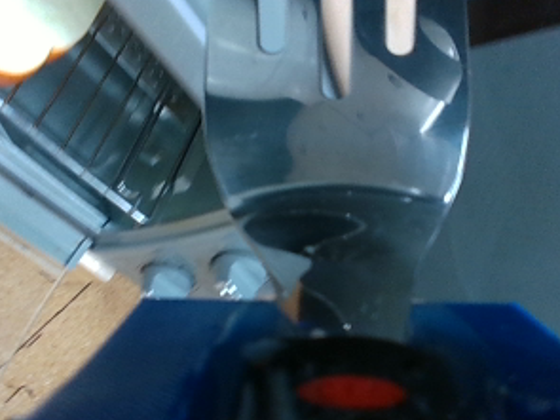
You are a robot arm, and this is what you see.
What's the depth to the rack at [111, 103] (cm)? Tell me briefly.
=> It's about 40.1 cm away.
What is the distance between the open door at [35, 192] and the spot at [534, 63], measured point to point (cm)? Tell me briefly.
=> About 41.4 cm apart.
Which object, the toast at [12, 46] or the open door at [35, 192], has more distance to the camera? Tell me briefly.
=> The farther one is the open door.
how far away is the rack at [111, 103] from the spot at [61, 99]
Measure in cm. Tell me briefly.
=> Approximately 3.6 cm.
distance camera the spot at [101, 327]
Measure in cm. Tell me briefly.
=> 48.9 cm from the camera.
please estimate depth for the spot at [4, 23]
Measure in cm. Tell me briefly.
=> 26.7 cm from the camera.
